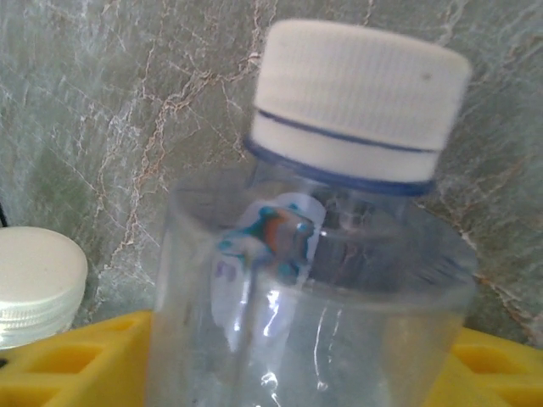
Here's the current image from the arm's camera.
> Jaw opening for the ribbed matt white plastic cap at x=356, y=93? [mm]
34 mm wide.
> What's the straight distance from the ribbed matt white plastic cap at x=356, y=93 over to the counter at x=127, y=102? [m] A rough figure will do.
Straight line: 0.08 m.
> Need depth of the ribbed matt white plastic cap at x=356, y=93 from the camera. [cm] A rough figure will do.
Maybe 7 cm.
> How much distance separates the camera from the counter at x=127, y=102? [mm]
Depth: 114 mm.
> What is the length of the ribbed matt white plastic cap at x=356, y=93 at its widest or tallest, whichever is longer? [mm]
49 mm or so.
